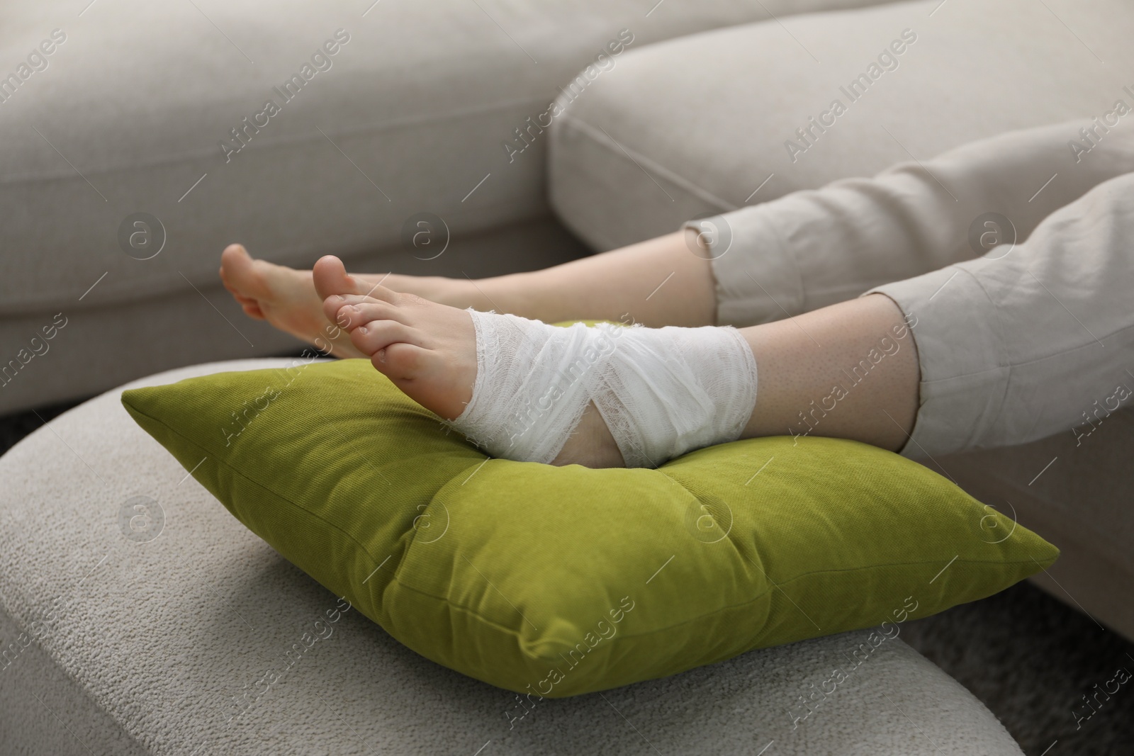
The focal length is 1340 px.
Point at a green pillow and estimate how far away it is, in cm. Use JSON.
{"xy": [578, 529], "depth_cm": 71.1}
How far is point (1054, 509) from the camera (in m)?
1.060
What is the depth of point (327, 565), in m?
0.773
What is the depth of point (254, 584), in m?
0.819
